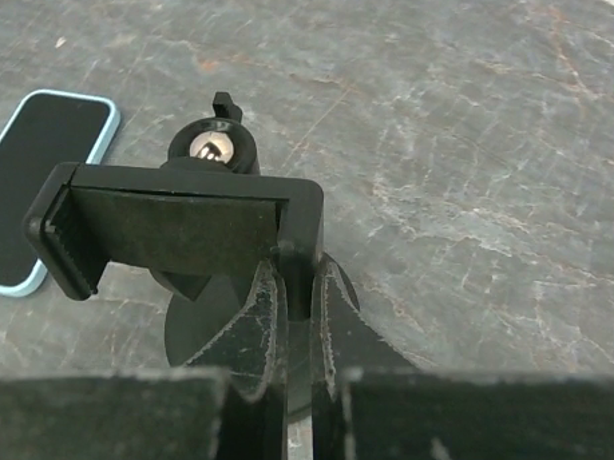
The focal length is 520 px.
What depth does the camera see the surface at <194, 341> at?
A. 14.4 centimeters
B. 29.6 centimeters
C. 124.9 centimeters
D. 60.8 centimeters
B
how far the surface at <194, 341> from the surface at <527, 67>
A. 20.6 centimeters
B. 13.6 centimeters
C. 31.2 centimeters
C
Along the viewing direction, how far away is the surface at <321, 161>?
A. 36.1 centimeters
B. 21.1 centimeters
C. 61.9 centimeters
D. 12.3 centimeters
A
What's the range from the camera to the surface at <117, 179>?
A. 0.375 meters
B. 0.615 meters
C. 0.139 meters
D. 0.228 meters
C
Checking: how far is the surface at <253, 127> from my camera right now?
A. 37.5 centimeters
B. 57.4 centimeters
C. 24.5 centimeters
A
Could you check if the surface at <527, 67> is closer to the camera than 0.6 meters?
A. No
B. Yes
B
